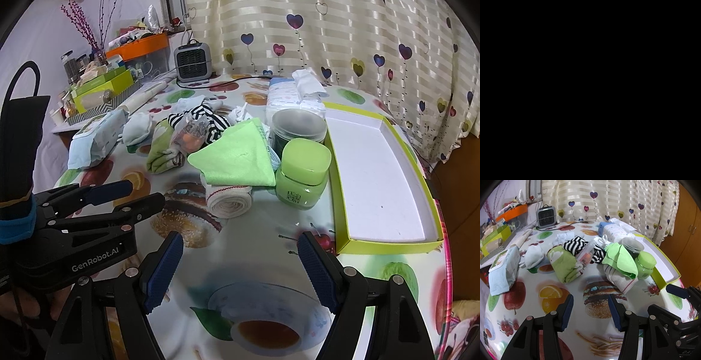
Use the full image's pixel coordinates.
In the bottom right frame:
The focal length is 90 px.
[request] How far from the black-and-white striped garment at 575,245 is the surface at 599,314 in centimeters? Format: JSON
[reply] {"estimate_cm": 15.5}
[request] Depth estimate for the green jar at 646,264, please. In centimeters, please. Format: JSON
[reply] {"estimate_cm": 16.5}
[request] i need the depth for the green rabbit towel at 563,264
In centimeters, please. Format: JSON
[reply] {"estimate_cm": 17.3}
